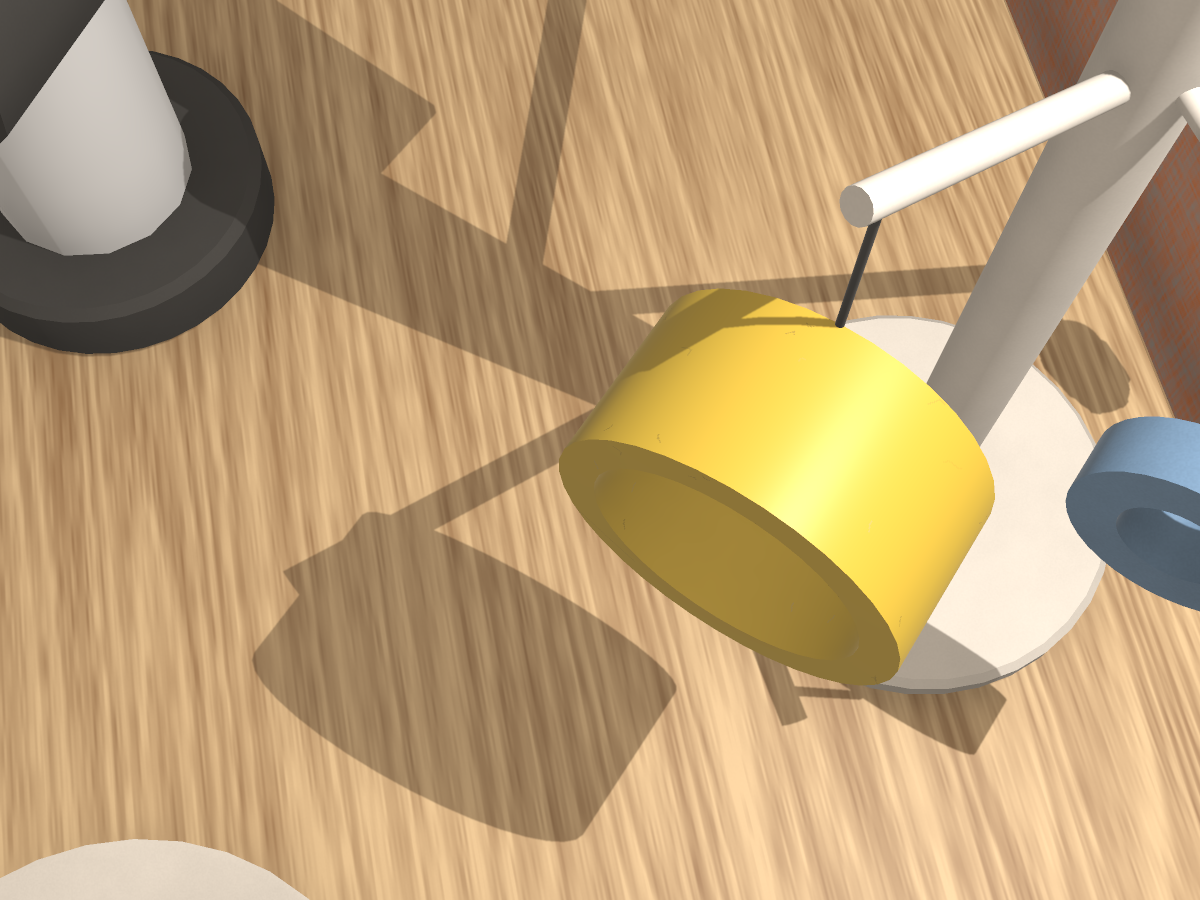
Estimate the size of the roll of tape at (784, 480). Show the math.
Real size ≈ 9.3 cm
Edge pixels: (621, 371), (946, 588)
Size in pixels = √((946 - 621)² + (588 - 371)²) = 391 px
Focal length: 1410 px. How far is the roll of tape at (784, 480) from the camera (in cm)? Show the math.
Depth = focal length · real size / size in pixels = 1410 · 9.3 / 391 = 33.5 cm
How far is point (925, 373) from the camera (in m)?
0.58
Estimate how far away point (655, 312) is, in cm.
60.2
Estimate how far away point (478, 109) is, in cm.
64.4
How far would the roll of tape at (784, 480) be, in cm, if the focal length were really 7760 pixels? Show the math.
Depth = focal length · real size / size in pixels = 7760 · 9.3 / 391 = 184.6 cm
